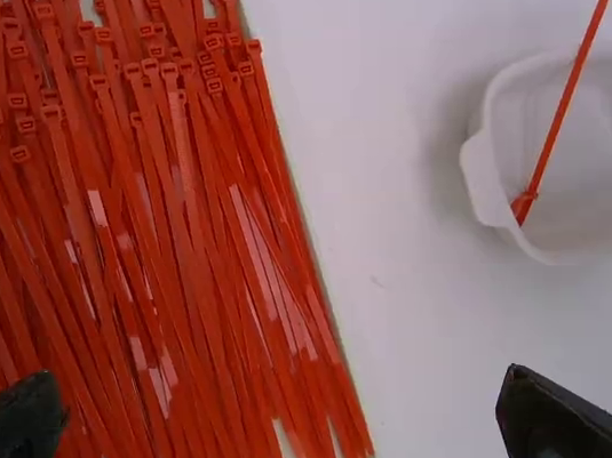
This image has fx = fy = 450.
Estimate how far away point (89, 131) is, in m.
0.237
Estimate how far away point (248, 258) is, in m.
0.261
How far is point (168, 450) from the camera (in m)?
0.240
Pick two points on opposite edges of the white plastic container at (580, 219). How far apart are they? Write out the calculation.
Physical size ≈ 14.7 cm
Opposite edges: (547, 53), (547, 263)
Size in pixels = 263 − 53 = 210 px
